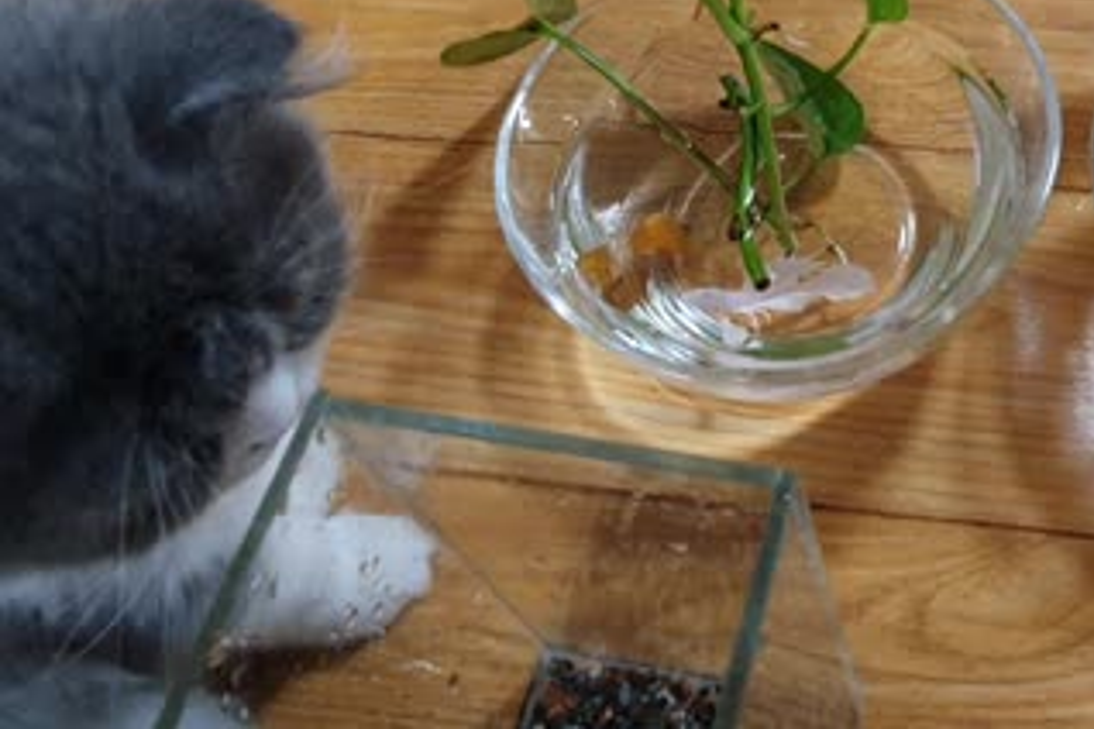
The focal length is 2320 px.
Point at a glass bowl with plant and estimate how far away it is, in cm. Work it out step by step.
Location: (768, 149)
Edge pixels: (500, 142), (1050, 170)
Apparent size = √((1050 − 500)² + (170 − 142)²) = 551 px
Physical size ≈ 16.0 cm
Depth = focal length × physical size ÷ apparent size = 2320 × 16.0 ÷ 551 = 67.4 cm
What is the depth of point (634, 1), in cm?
70.0
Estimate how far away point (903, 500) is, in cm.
62.7
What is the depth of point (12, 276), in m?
0.505
